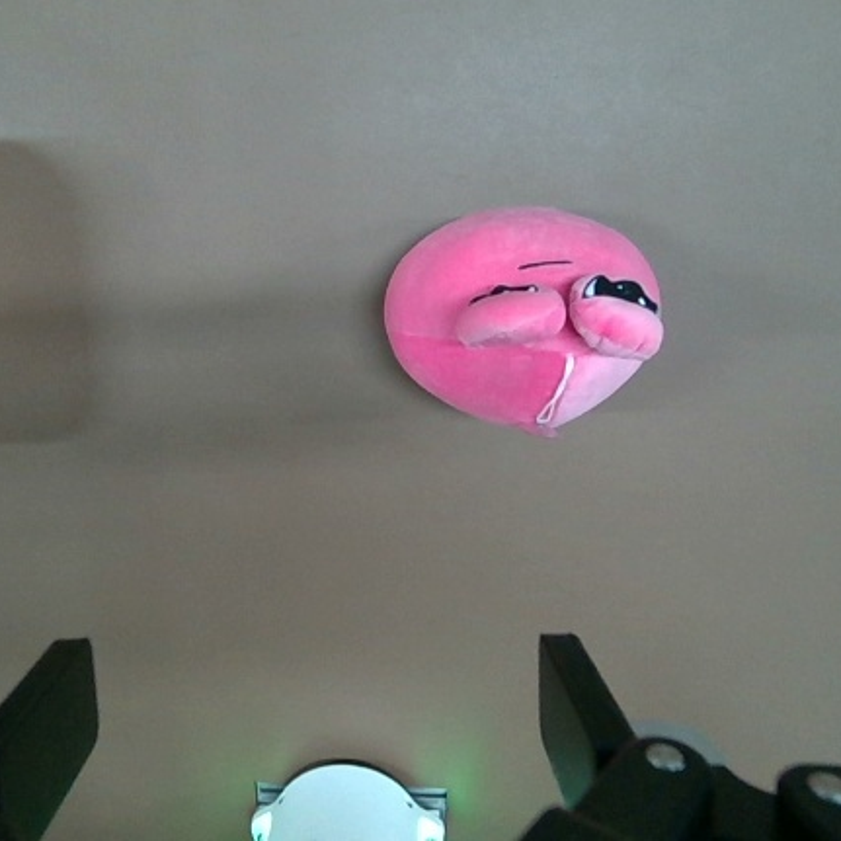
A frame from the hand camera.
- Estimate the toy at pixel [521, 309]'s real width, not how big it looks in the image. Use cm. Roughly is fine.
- about 16 centimetres
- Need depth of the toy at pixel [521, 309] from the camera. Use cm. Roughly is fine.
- about 41 centimetres
